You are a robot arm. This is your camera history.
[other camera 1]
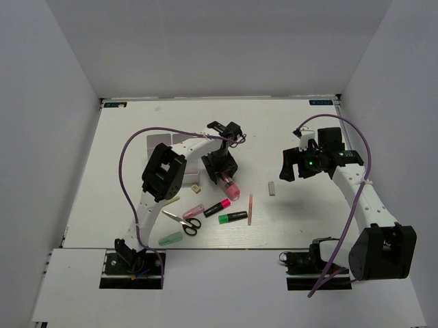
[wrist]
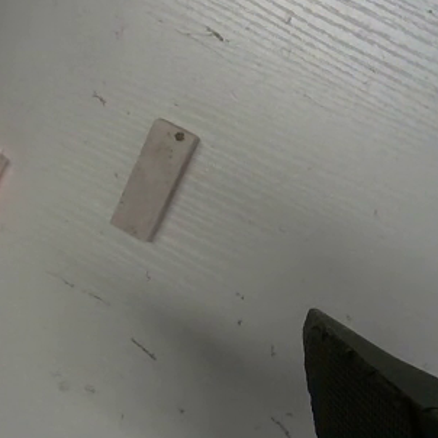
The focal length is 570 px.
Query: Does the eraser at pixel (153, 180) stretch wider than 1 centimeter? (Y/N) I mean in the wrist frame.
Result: Y
